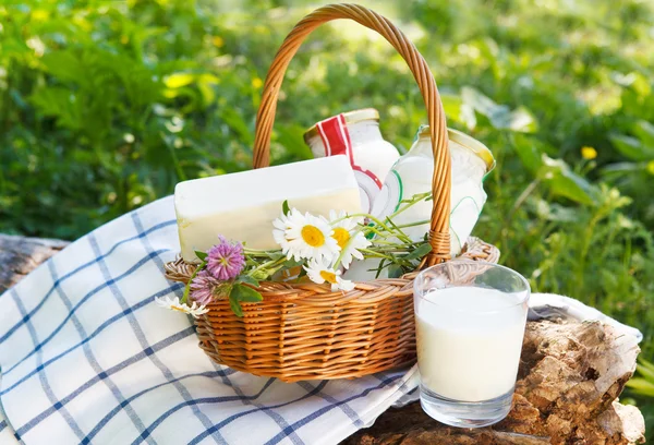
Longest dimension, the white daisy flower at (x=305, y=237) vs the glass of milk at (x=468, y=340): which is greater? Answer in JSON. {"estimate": "glass of milk"}
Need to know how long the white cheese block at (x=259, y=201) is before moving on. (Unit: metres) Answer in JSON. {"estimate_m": 0.107}
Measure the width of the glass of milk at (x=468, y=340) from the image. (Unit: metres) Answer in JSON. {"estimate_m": 0.060}
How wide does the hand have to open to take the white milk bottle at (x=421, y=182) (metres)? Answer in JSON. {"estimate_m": 0.065}
